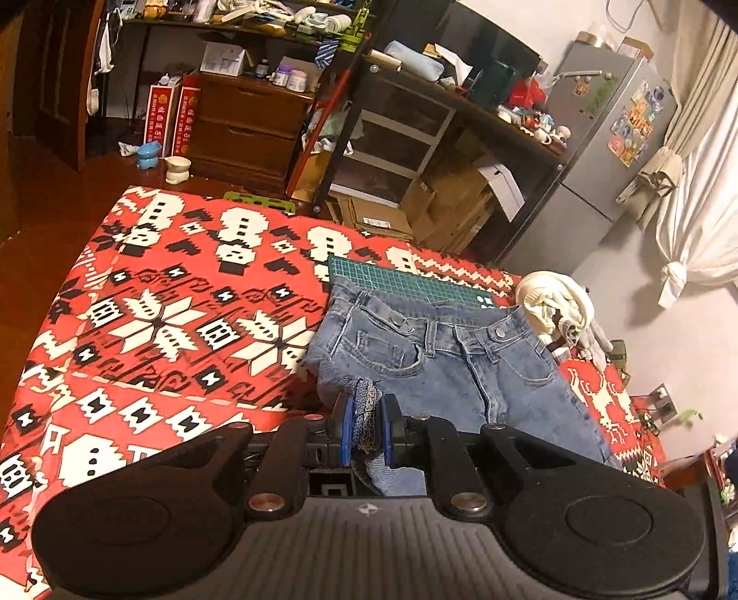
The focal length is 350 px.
Let me check the distance from the faded blue denim shorts near (443, 363) to pixel (327, 80). Give it in centimetres. approximately 127.7 centimetres
Please report the distance between the lens and the green gridded cutting mat near (406, 282). Give it in centimetres. approximately 50.6 centimetres
What depth does the camera see the faded blue denim shorts near (443, 363) at (centimetres)? approximately 40.2 centimetres
If I'm looking through this camera, how far away is pixel (448, 359) (centimetres)? approximately 41.1 centimetres
